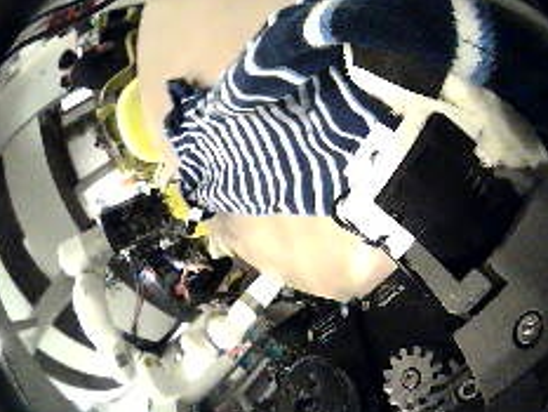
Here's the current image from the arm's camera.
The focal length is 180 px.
Would you say point (222, 344) or point (245, 189) is farther from the camera?
Options: point (245, 189) | point (222, 344)
point (222, 344)
Tell me the distance between the camera and point (186, 102).
Options: 41 mm | 77 mm | 276 mm | 146 mm
276 mm
From this vantage point, how far off is point (208, 76)?
Options: 249 mm | 155 mm
249 mm
Depth reading at point (172, 135)?
Options: 709 mm | 2908 mm | 350 mm | 1436 mm
350 mm
